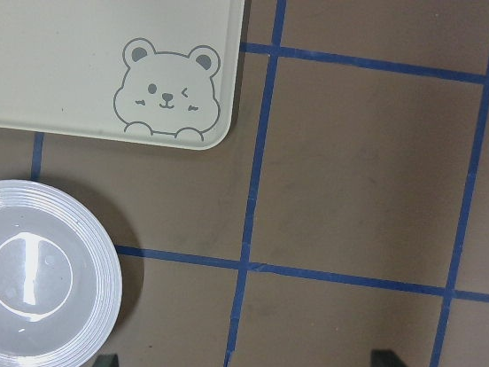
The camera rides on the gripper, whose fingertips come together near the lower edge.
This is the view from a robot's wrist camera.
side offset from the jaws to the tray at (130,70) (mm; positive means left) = 102
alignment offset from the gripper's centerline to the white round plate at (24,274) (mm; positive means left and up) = [225, -41]
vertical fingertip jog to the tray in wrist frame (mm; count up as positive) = 182
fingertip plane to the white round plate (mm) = 296
